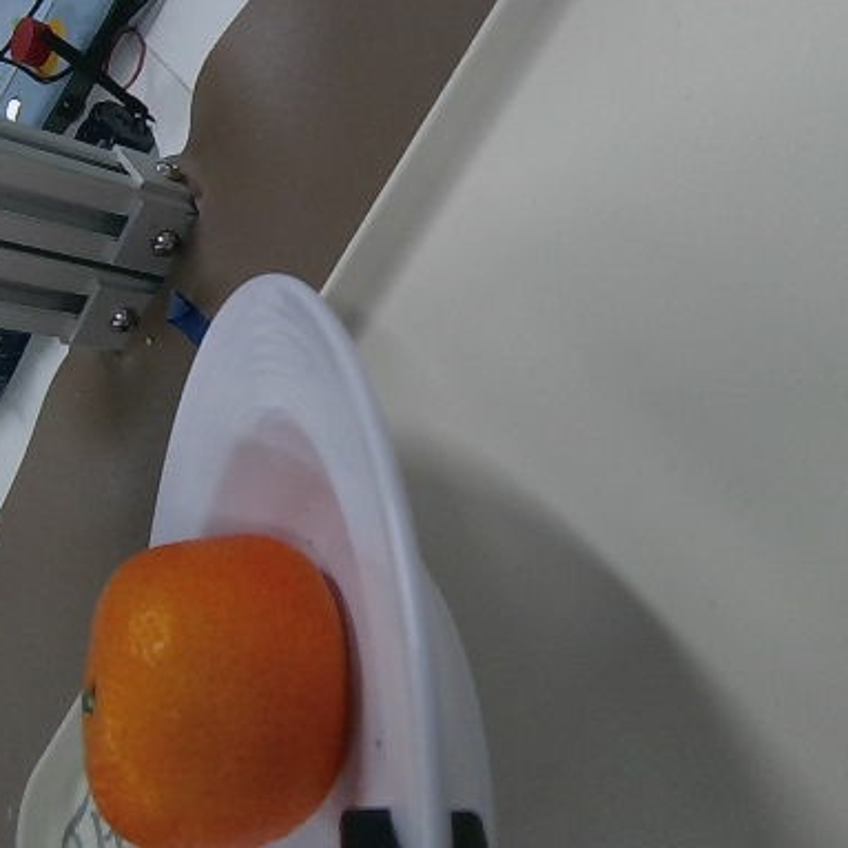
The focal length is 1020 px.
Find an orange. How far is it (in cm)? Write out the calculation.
Position in the image: (218, 654)
Edges: (85, 691), (348, 691)
Size in pixels = 348 - 85 = 263 px
Real size ≈ 5.0 cm
Distance = focal length × real size / size in pixels = 1020 × 5.0 / 263 = 19.4 cm
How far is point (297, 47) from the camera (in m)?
0.332
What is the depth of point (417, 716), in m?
0.126
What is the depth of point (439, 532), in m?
0.257
